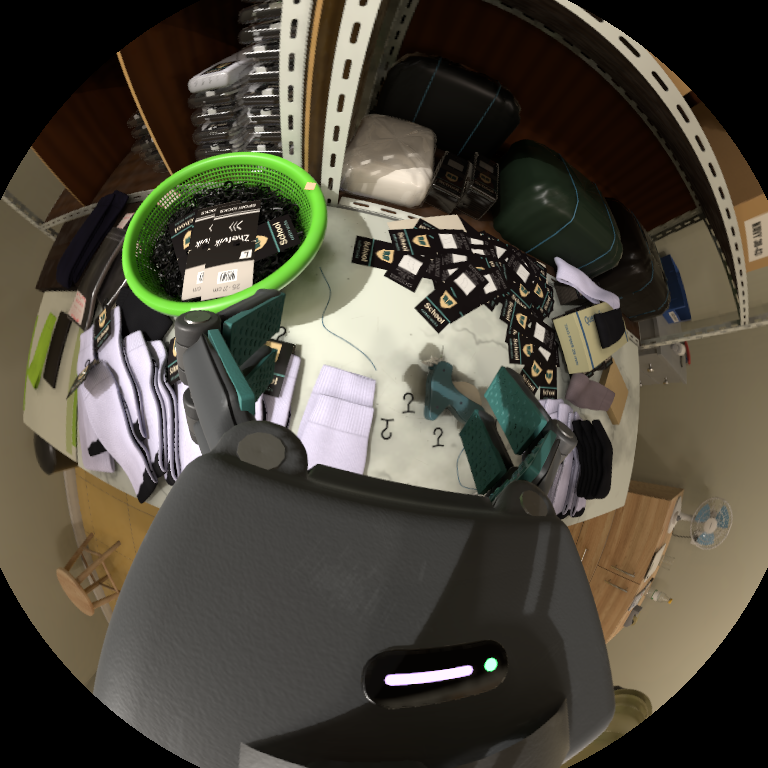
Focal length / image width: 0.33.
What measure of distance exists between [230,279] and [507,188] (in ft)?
1.640

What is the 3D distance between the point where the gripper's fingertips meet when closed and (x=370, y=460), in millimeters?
226

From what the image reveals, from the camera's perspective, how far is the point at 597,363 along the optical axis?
1.131 feet

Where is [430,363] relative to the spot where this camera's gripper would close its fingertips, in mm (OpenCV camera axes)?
(62, -21, 207)

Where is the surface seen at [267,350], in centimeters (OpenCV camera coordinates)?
(-5.7, -1.6, 11.6)

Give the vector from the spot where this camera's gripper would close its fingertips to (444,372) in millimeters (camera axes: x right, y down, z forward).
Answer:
(81, -9, 207)

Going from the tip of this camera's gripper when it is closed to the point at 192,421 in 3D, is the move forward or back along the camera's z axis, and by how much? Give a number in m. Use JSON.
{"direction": "back", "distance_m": 0.053}

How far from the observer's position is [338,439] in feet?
1.004

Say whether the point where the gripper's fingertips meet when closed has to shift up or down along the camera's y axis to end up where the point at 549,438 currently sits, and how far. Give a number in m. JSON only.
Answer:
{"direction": "down", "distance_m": 0.025}

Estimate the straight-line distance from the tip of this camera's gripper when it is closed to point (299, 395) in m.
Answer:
0.214

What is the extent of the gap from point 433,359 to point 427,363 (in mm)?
23

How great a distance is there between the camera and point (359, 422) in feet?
1.036

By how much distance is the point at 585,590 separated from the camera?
0.085 feet

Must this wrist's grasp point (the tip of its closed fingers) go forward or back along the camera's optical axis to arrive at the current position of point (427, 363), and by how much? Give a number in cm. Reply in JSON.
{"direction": "forward", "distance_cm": 20.7}

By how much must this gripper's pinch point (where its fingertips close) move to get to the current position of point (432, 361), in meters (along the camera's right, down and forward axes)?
(0.060, -0.022, 0.183)

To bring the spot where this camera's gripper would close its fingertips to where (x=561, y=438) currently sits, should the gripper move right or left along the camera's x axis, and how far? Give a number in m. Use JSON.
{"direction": "right", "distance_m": 0.067}

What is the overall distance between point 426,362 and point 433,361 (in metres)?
0.024

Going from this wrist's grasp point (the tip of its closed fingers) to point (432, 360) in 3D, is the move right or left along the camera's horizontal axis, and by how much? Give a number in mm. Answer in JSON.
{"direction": "right", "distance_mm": 60}

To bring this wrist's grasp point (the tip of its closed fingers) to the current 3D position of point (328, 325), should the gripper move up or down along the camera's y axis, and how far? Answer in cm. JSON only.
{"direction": "up", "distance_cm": 7.1}

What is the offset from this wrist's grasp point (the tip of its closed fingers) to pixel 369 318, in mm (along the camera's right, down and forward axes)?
(-20, -83, 211)
